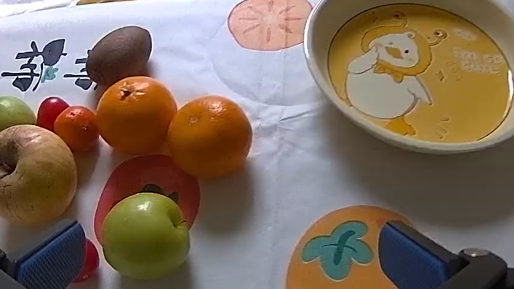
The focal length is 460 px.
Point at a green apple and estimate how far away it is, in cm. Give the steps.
Location: (146, 232)
Edge pixels: (145, 192), (145, 278)
Size in the image = 278 - 192 = 86 px
Physical size ≈ 5.2 cm
Depth = focal length * physical size / size in the image = 460 * 5.2 / 86 = 27.8 cm
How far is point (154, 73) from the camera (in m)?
0.396
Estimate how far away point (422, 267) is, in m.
0.101
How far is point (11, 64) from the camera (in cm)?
43.4
